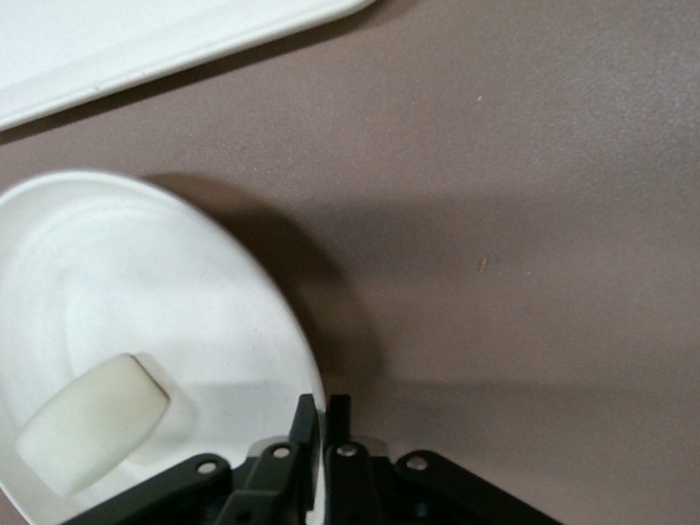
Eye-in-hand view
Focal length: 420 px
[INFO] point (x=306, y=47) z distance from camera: 14.3cm.
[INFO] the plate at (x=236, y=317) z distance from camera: 17.2cm.
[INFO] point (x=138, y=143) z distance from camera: 17.3cm.
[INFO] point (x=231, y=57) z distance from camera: 15.2cm.
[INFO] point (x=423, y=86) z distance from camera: 13.4cm.
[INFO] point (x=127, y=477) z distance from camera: 21.2cm.
